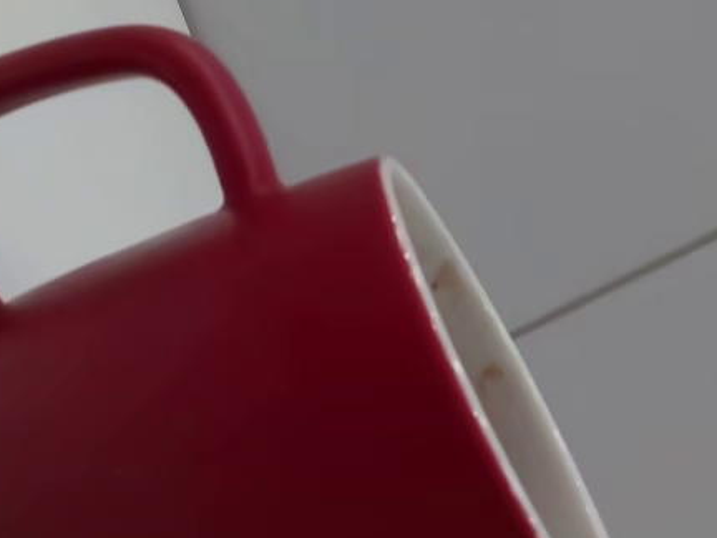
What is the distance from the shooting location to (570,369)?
38.3 cm

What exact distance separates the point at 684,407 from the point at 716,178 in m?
0.085

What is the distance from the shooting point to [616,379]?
379 millimetres

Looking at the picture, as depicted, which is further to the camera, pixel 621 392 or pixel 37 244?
pixel 621 392

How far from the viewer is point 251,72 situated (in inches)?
18.83

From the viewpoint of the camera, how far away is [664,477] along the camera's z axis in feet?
1.233

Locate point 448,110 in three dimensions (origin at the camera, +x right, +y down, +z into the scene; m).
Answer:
(0.039, -0.068, 0.430)

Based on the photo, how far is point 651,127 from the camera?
1.289 feet

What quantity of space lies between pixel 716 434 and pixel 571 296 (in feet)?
0.229

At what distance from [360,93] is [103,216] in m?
0.196

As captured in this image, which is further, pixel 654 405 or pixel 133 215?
pixel 654 405

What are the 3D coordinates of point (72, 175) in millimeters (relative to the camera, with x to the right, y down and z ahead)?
(-77, -25, 269)

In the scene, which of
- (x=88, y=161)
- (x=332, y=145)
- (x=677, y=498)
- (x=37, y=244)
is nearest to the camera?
(x=37, y=244)

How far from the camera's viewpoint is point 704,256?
0.372 metres

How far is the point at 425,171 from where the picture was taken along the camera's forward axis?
1.400 feet

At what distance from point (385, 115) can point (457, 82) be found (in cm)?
3.5

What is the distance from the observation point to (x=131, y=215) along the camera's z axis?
302 mm

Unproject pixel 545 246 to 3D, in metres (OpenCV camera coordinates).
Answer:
(0.073, -0.009, 0.393)

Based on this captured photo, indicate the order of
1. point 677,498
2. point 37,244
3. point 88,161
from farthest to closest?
point 677,498 > point 88,161 > point 37,244

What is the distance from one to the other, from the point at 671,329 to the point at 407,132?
0.138 m

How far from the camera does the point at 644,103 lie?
0.397m

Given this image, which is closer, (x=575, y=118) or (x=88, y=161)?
(x=88, y=161)
